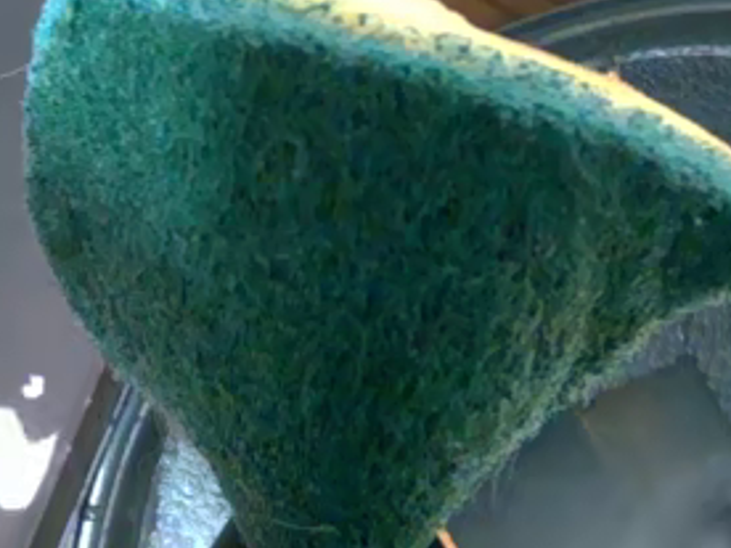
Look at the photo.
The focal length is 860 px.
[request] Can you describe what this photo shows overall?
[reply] A scouring sponge fills most of the view, very close to the camera, with its dark green side showing and a strip of yellow along the top. Behind it are a shiny grey surface with a bright reflection on the left and what looks like dark and clear rounded material on the right.
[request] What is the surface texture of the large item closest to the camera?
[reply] Rough and fibrous
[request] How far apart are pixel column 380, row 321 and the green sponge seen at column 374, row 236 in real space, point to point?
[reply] Just about 7 millimetres.
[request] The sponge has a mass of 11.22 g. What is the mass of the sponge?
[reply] The sponge has a mass of 11.22 g.
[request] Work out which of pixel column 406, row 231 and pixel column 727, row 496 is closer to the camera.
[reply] Pixel column 406, row 231 sits closer.
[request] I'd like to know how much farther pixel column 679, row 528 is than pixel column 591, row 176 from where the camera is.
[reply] Just about 198 millimetres.
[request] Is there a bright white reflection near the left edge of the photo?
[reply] Yes, there is.
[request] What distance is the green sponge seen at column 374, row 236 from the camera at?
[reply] 68 millimetres.
